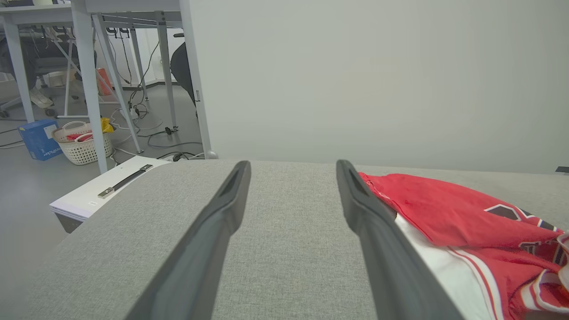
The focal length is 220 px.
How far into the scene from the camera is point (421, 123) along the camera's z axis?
62.5 cm

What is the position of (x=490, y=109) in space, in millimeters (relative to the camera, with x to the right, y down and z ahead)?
(575, -121, 581)

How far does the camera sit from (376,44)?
1.794 ft

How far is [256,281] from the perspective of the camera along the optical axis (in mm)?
236

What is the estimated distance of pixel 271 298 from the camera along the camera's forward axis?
22.1cm

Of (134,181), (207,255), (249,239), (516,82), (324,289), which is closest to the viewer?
(207,255)

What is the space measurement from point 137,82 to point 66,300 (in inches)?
109.61

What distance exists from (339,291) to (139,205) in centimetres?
33.0

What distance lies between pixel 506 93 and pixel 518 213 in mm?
462

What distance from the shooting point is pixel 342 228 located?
0.299 metres

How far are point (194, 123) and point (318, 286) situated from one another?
5.637 ft

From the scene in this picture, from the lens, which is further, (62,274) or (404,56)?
(404,56)

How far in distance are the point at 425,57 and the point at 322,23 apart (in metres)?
0.278

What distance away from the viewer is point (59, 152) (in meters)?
1.231

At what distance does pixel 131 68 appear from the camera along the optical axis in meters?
2.336

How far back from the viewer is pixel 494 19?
1.594 ft

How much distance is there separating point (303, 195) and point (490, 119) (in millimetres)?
621

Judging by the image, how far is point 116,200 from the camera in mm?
380

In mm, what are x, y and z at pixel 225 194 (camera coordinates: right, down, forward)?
(-22, 16, 83)

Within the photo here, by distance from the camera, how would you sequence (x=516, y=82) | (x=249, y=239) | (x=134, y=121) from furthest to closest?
1. (x=134, y=121)
2. (x=516, y=82)
3. (x=249, y=239)

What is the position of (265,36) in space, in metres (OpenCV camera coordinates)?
(-0.050, -0.310, 0.572)

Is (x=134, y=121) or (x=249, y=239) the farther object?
(x=134, y=121)
